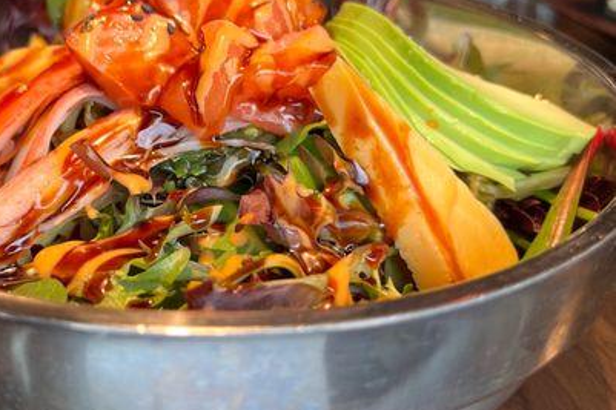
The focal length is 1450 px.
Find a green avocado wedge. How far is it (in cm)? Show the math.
Pixel: (458, 102)
Edges: (326, 25), (563, 163)
Apparent size = sqrt((563 - 326)**2 + (163 - 25)**2) = 274 px
Real size ~ 7.3 cm
Depth = focal length * real size / apparent size = 1450 * 7.3 / 274 = 38.6 cm
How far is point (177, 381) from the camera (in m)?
0.293
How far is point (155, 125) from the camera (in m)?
0.358
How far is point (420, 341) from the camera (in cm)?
29.7
